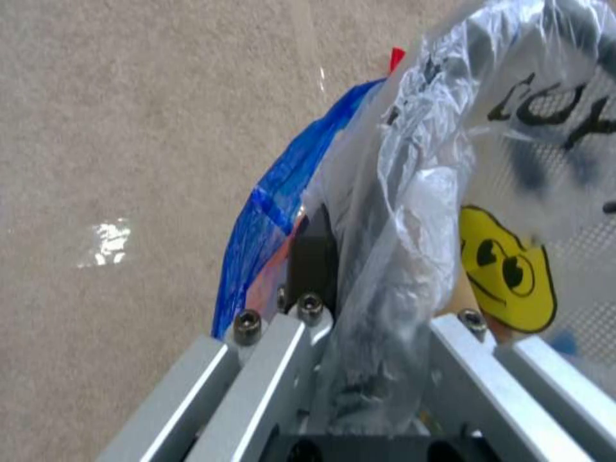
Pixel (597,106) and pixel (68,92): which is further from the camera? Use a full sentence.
Out of pixel (597,106) and pixel (68,92), the one further from the camera is pixel (68,92).
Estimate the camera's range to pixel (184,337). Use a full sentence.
The estimated depth of pixel (184,337) from the camera is 386 millimetres.
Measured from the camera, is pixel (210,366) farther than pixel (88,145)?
nope
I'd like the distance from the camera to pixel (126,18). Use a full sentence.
Pixel (126,18) has a depth from the camera of 453 millimetres.
